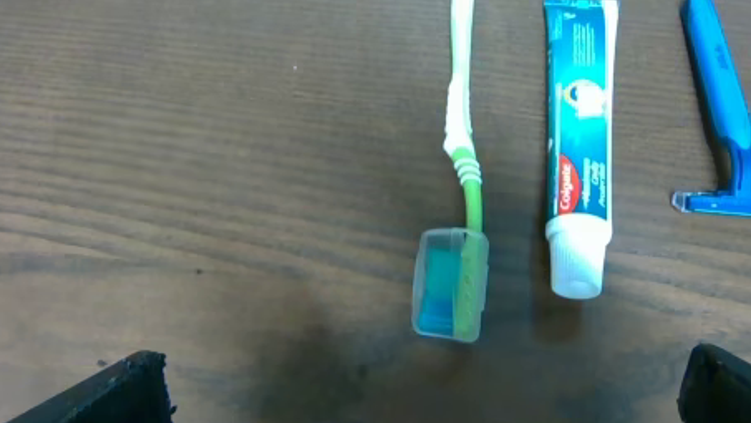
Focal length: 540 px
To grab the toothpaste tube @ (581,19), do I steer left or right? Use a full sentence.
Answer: Horizontally, the toothpaste tube @ (581,19) is offset from the gripper to the right.
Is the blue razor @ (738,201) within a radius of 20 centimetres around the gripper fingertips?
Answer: yes
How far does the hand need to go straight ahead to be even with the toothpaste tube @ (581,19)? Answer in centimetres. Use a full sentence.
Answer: The forward distance from the fingertips along the tool axis to the toothpaste tube @ (581,19) is 17.1 centimetres.
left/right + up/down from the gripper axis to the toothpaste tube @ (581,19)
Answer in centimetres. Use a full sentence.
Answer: To center the toothpaste tube @ (581,19) on the tool axis, the gripper moves 7.3 centimetres right and 3.5 centimetres up.
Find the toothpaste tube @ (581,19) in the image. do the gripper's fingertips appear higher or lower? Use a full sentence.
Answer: The gripper's fingertips are lower in the image.
